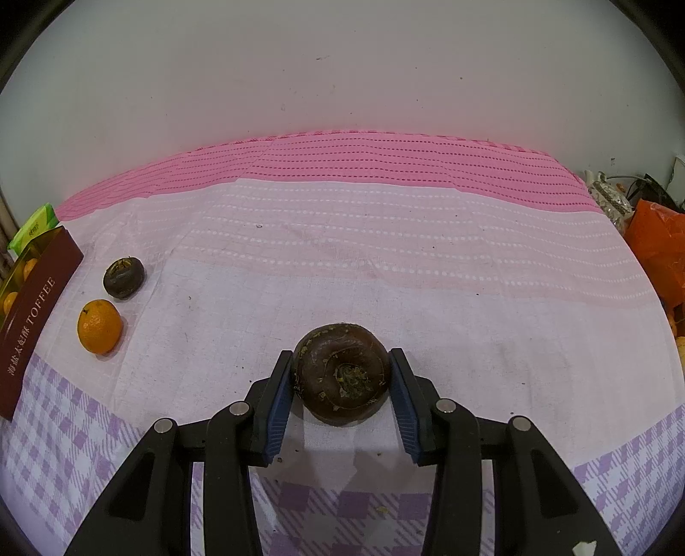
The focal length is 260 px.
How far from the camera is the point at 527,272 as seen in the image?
16.2cm

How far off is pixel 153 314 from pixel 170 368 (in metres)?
0.047

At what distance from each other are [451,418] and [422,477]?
0.161ft

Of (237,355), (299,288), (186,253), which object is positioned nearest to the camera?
(237,355)

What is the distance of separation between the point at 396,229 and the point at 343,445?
153 mm

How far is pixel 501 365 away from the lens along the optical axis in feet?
0.395

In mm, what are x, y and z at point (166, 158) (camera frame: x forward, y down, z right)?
(365, -244, -322)

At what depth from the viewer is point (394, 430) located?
106 millimetres

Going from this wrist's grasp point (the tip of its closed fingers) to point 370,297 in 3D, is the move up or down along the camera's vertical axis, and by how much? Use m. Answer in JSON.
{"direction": "up", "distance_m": 0.033}

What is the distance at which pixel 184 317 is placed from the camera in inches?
5.71

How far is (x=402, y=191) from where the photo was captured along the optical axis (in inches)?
9.22

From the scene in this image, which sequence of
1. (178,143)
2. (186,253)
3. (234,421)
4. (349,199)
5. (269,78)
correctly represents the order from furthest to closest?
(178,143), (269,78), (349,199), (186,253), (234,421)

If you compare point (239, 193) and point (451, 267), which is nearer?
point (451, 267)

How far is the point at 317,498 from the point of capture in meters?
0.088

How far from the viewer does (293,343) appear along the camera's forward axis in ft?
0.446

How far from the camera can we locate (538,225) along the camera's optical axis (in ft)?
0.667

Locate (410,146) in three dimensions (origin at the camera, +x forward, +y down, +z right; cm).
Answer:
(30.1, -18.8, 9.1)

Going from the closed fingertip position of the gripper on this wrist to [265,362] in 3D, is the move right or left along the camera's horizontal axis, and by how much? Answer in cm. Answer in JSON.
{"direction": "left", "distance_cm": 4.0}

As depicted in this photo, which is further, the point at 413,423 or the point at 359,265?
the point at 359,265

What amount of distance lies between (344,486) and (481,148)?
15.88 inches

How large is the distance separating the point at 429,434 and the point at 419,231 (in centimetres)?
15.8

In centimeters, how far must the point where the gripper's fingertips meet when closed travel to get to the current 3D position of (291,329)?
3.4

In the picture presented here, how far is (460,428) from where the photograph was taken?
65 mm

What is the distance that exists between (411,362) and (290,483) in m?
0.083

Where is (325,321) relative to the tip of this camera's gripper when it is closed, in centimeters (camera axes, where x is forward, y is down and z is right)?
(1.5, -2.0, -1.0)

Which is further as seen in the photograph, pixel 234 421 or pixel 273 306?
pixel 273 306

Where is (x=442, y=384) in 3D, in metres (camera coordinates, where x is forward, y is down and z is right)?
(0.118, 0.046, 0.050)
